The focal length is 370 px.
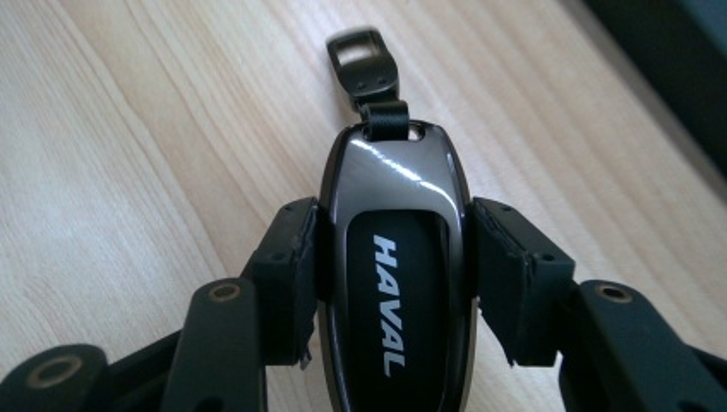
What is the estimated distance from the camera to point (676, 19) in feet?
0.41

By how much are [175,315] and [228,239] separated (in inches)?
1.30

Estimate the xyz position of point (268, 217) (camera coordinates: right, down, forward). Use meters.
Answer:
(-0.035, 0.004, 0.140)

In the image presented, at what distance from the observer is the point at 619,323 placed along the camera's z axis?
0.06 m

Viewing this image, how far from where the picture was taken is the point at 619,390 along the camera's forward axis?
0.05 m

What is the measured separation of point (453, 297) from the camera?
0.09 m

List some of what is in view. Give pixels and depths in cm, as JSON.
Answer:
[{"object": "key fob", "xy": [390, 258], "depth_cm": 8.6}]

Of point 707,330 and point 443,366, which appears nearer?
point 443,366

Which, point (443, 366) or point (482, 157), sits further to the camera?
point (482, 157)

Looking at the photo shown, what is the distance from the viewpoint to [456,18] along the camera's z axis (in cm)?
15.1

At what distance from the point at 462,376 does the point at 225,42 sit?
0.14 metres

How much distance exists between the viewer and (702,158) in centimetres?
14.6

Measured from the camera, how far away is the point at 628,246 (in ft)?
0.46

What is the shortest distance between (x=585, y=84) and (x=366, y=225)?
12.0cm

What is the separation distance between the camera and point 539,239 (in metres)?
0.08

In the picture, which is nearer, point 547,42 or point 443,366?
point 443,366

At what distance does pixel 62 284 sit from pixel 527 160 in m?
0.18

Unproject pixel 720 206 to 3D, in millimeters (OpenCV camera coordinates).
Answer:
(139, 0, 144)
